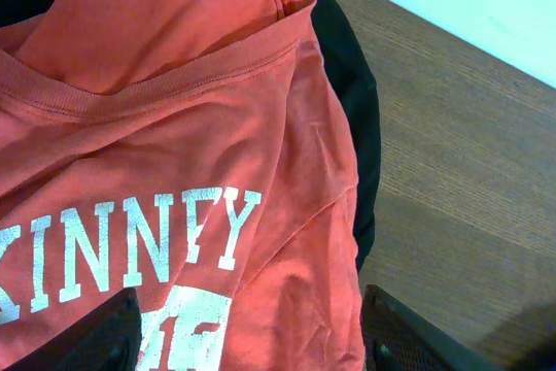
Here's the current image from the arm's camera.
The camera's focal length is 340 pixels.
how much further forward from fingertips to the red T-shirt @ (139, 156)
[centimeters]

8.6

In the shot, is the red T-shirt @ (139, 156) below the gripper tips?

no

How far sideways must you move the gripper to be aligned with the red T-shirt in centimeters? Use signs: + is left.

+5.6

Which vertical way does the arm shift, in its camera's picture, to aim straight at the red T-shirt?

up

